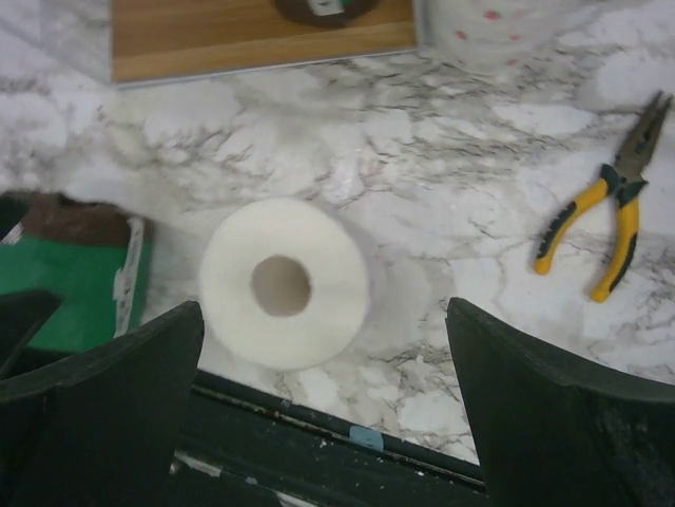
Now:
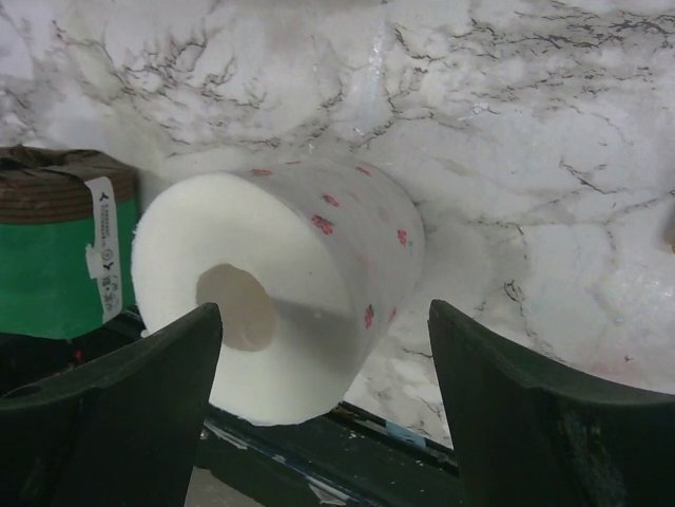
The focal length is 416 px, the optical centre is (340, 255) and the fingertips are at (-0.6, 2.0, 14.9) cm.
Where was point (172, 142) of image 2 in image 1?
[189, 200]
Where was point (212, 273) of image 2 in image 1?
[265, 263]
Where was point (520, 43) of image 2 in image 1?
[441, 151]
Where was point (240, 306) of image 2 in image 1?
[276, 290]
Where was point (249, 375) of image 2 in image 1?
[283, 334]
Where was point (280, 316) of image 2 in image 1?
[314, 287]
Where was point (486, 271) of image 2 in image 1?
[427, 292]
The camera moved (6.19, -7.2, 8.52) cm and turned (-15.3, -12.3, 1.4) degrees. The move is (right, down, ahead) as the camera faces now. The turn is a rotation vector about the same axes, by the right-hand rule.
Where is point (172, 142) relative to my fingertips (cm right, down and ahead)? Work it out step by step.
Match in image 1: (189, 200)
Lens distortion: small
Without the rotation = (189, 200) rotated by (15.3, 12.3, -1.4) degrees = (275, 89)
Parallax in x = 275 - 172 = 103 px
Pixels from centre = 275 - 340 = -65 px
Depth = (focal length × move right - pixels from centre × move ahead) / parallax = (416 × 6.19 - (-65) × 8.52) / 103 = (2575.04 - (-553.8)) / 103 = 3128.84 / 103 = 30.4 cm
Right of the camera ≈ -12.4 cm
Down from the camera ≈ -8.4 cm
From the fingertips = (right, down, depth) - fingertips = (-12.4, -8.4, 30.4) - (-0.6, 2.0, 14.9) = (-11.8, -10.4, 15.5) cm
Would closing now pinch that exact spot? no
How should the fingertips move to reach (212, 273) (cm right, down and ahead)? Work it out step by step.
Match in image 1: (265, 263)
Lens distortion: small
Without the rotation = (265, 263) rotated by (15.3, 12.3, -1.4) degrees = (354, 151)
Parallax in x = 354 - 212 = 142 px
Pixels from centre = 354 - 340 = 14 px
Depth = (focal length × move right - pixels from centre × move ahead) / parallax = (416 × 6.19 - 14 × 8.52) / 142 = (2575.04 - 119.28) / 142 = 2455.76 / 142 = 17.3 cm
Right of the camera = (x - centre x) × depth / focal length = (212 - 340) × 17.3 / 416 = -5.3 cm
Down from the camera = (y - centre y) × depth / focal length = (273 - 255) × 17.3 / 416 = 0.7 cm
From the fingertips = (right, down, depth) - fingertips = (-5.3, 0.7, 17.3) - (-0.6, 2.0, 14.9) = (-4.7, -1.3, 2.4) cm
Would closing now pinch that exact spot? no
